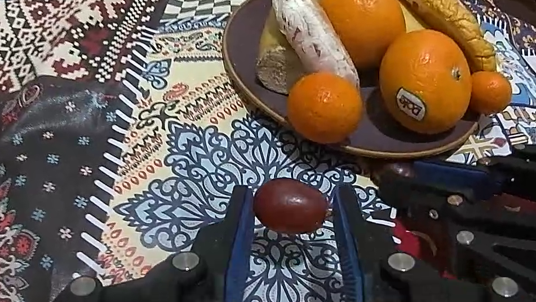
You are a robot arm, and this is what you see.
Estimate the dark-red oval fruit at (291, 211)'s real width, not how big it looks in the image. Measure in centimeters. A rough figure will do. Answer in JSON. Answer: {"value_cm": 3}
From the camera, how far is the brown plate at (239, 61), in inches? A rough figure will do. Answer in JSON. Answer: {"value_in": 9}
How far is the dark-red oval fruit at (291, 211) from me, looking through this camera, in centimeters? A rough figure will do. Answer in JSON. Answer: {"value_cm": 11}
